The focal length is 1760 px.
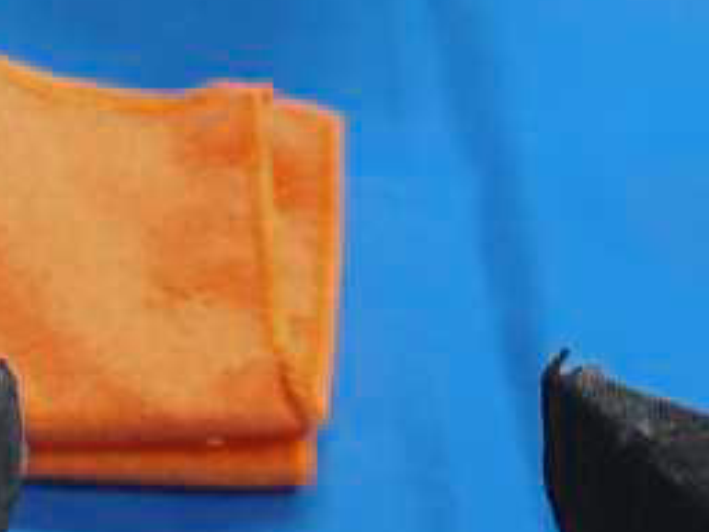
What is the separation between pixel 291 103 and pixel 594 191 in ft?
0.305

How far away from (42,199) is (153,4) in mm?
132

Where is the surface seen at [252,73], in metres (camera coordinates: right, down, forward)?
(-0.032, -0.060, 0.546)

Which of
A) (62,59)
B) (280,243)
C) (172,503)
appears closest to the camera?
(172,503)

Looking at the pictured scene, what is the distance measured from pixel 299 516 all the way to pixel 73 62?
0.194m

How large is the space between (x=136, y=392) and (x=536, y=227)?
14.9cm

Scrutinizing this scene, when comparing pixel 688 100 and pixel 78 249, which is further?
pixel 688 100

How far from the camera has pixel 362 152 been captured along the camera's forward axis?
51.9 centimetres

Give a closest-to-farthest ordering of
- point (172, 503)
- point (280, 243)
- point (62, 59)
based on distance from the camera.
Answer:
point (172, 503) → point (280, 243) → point (62, 59)

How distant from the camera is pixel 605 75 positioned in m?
0.566

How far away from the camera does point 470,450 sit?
1.408 feet

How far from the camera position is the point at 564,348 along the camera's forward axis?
18.22 inches

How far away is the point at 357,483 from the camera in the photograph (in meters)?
0.416

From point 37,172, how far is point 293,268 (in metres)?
0.074

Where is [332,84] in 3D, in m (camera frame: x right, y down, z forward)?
(-0.007, -0.056, 0.545)

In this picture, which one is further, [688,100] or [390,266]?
[688,100]

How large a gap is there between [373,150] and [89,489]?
0.159m

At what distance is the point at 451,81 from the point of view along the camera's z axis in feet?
1.816

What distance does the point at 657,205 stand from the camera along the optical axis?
20.28 inches

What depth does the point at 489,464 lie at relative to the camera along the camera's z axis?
42.7 cm

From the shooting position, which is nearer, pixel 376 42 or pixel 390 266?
pixel 390 266

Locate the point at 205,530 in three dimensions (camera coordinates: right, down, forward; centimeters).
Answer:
(-3.4, 6.1, 40.0)

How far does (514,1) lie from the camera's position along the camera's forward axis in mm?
595
